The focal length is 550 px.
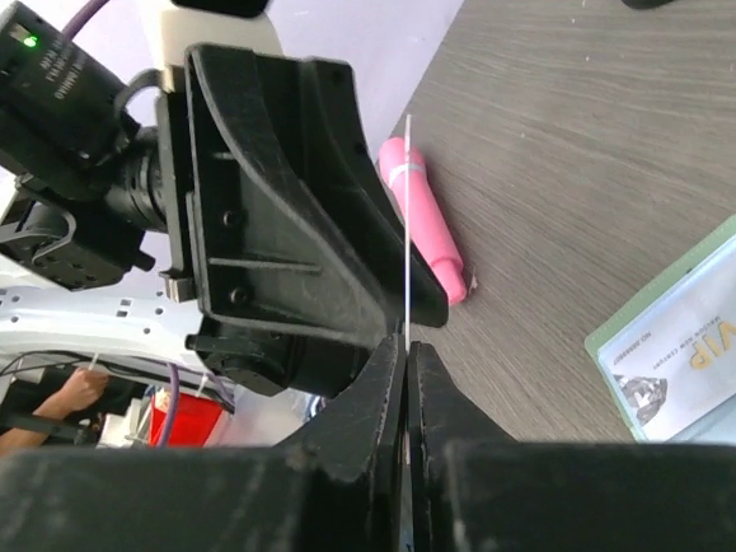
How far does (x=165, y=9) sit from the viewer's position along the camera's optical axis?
20.6 centimetres

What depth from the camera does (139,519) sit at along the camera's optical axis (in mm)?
32

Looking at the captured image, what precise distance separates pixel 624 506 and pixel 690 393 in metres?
0.24

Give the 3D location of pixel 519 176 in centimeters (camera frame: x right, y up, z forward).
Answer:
(11.9, 7.8, 42.3)

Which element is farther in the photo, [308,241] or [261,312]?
[261,312]

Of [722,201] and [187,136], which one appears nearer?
[187,136]

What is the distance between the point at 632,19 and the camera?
37.2 centimetres

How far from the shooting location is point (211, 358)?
452 millimetres

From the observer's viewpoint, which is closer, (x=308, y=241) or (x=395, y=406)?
(x=395, y=406)

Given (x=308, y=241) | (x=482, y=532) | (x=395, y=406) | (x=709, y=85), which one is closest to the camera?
(x=482, y=532)

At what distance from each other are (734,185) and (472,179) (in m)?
0.24

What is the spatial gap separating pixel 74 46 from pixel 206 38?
7.6cm

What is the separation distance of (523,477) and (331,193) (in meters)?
0.19

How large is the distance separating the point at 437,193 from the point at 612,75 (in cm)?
19.7

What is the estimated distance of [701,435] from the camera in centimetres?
22.1

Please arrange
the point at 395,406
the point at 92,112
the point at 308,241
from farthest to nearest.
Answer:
the point at 92,112
the point at 308,241
the point at 395,406

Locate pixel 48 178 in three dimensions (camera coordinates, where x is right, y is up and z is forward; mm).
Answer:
(-142, 43, 259)

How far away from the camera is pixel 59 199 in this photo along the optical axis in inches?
11.36

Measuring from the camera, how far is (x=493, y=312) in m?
0.39

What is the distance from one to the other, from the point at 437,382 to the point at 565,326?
24.3 cm

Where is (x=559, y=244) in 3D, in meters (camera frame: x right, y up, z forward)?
(0.127, 0.021, 0.355)

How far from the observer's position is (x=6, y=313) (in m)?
0.46

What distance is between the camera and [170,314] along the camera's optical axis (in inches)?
18.12
